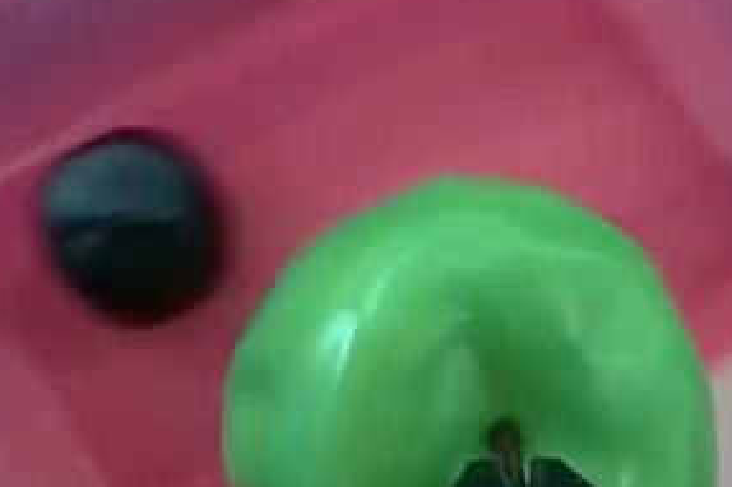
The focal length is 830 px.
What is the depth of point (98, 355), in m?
0.267
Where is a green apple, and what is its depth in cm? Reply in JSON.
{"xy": [470, 312], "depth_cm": 11.3}
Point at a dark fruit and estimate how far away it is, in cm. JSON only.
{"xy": [128, 210], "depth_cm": 21.9}
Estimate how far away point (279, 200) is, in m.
0.274
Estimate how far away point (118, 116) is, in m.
0.271
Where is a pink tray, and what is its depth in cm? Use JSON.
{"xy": [378, 34], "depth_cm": 28.1}
